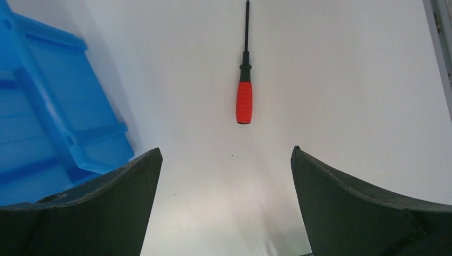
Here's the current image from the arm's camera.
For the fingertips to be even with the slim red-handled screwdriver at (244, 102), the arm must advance 141 mm.
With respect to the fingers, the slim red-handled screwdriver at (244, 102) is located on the right.
